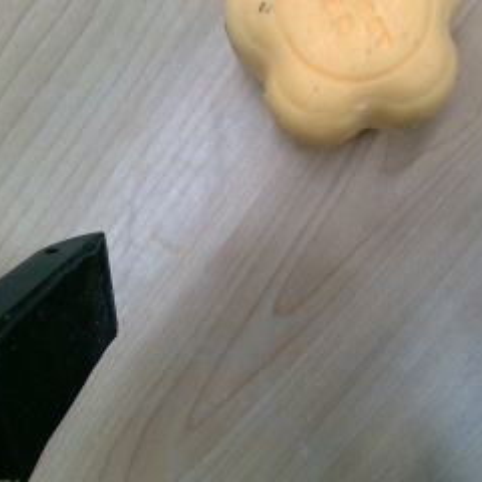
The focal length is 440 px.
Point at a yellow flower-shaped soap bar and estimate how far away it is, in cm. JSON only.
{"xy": [352, 59], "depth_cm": 10.6}
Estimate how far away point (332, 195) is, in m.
0.142
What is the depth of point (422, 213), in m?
0.141
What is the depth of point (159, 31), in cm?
14.2
